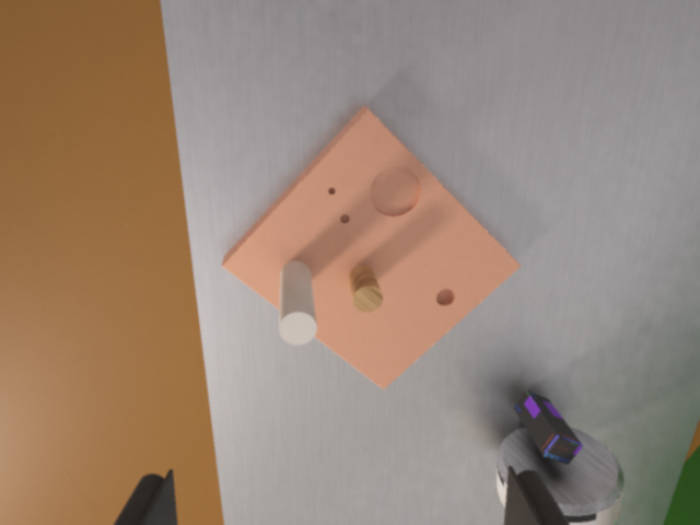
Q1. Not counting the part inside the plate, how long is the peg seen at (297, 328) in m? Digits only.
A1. 0.07

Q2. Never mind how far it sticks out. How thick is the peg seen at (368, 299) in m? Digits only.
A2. 0.02

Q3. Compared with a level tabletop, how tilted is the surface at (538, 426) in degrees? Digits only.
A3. 90

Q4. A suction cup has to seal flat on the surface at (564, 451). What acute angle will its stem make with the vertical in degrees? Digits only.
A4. 0

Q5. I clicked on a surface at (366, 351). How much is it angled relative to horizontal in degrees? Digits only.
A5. 0

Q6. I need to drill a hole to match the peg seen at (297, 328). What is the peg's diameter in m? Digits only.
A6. 0.02

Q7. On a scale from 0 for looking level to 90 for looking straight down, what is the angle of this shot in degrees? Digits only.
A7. 66

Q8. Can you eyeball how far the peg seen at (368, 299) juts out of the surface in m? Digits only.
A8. 0.03

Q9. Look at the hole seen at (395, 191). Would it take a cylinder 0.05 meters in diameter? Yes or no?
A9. No

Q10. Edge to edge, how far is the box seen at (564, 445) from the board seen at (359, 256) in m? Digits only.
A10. 0.10

